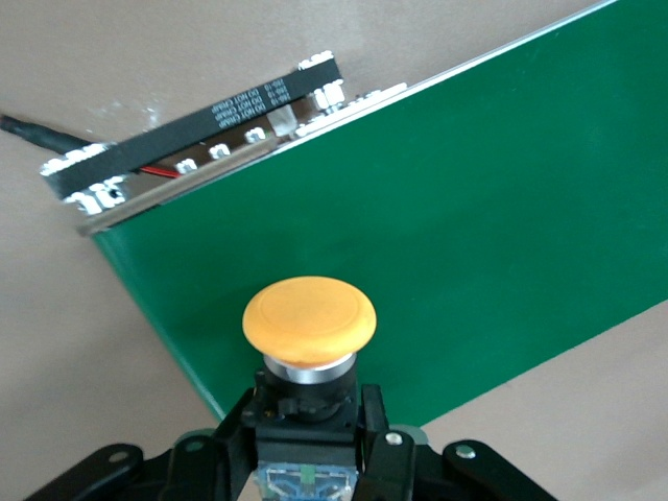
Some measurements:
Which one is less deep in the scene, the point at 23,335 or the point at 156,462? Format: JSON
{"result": "point at 156,462"}
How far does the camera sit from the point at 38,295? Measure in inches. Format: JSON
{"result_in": 8.4}
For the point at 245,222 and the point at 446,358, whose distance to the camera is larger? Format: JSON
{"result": "point at 446,358"}
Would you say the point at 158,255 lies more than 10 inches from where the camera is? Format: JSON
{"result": false}
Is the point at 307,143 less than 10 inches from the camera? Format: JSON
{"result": true}
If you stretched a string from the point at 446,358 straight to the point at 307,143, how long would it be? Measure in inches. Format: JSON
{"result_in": 4.6}
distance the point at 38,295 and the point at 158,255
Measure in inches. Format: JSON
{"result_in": 4.3}
